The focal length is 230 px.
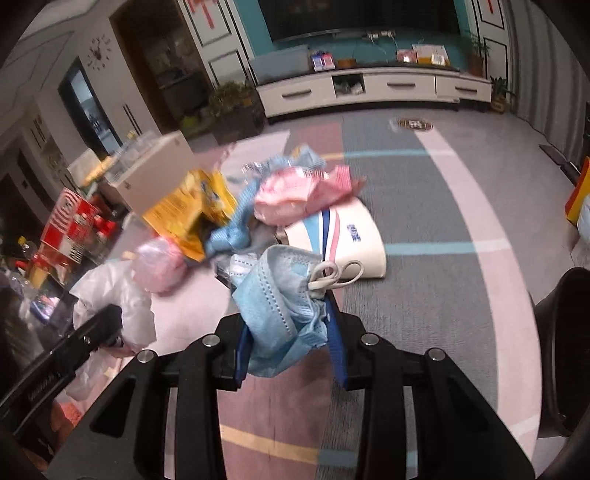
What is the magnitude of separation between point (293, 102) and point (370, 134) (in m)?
1.48

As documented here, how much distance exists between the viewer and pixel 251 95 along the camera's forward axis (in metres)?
1.65

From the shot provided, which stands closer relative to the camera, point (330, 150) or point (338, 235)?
point (338, 235)

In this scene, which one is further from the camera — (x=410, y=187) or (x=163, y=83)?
(x=163, y=83)

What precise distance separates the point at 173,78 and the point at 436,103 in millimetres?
3219

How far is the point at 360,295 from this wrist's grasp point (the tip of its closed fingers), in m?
0.10

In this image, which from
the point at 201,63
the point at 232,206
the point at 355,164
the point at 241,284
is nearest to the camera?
the point at 241,284

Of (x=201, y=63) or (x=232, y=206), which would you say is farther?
(x=201, y=63)

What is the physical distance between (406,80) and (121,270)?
195.7cm

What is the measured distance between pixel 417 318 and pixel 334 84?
1.82m

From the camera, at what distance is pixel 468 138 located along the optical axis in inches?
40.49

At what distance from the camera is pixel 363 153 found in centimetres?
36.7

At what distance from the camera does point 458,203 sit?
0.790ft

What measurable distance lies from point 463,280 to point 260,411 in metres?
0.23

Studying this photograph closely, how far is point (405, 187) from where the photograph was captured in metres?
0.29

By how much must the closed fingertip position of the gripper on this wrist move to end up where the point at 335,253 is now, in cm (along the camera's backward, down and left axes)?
(-7.3, -2.4, -3.8)

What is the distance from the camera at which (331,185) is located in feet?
0.71

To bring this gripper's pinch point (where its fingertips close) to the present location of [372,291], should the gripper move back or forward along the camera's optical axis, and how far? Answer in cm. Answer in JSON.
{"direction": "forward", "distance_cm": 7.6}

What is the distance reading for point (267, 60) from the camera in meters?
1.39

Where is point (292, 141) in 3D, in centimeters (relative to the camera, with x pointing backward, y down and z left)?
(-46.6, -21.6, -0.1)

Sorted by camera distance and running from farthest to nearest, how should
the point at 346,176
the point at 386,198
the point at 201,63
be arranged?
the point at 201,63 → the point at 386,198 → the point at 346,176

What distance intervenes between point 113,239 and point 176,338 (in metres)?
0.38

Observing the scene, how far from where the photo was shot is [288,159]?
0.27m

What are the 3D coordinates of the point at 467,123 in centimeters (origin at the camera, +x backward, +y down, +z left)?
(-116.0, -88.0, -132.3)

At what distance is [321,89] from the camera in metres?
1.47

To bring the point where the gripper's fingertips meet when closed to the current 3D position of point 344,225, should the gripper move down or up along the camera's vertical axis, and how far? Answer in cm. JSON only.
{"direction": "up", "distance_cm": 5.0}

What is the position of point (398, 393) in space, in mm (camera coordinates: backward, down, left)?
(-50, 45, -31)
